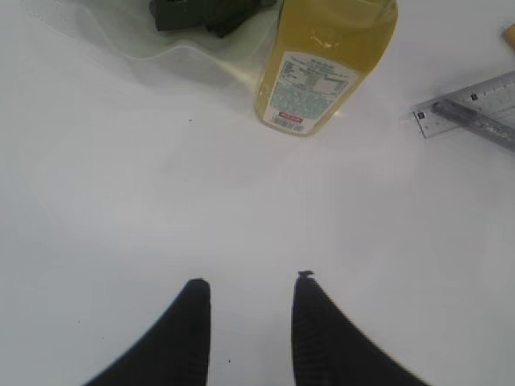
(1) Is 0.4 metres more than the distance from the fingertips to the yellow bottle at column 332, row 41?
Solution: yes
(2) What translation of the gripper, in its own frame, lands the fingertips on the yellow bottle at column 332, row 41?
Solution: right: 4.1 centimetres / up: 6.7 centimetres / forward: 13.1 centimetres
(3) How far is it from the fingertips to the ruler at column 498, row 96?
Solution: 35.2 centimetres
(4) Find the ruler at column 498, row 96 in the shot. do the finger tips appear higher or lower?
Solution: lower
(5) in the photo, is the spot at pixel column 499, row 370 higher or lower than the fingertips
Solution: lower
